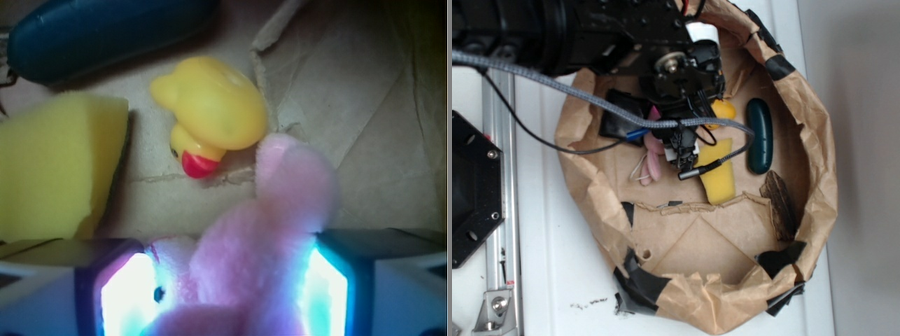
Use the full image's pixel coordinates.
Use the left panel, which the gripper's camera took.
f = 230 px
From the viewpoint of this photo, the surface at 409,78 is 90 millimeters away.
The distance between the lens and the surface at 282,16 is 94 millimeters.
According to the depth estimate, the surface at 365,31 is 92 millimeters from the camera.
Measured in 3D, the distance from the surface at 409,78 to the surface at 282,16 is 60 millimeters.
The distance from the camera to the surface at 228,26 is 98 millimeters.
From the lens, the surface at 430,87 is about 88 millimeters away.
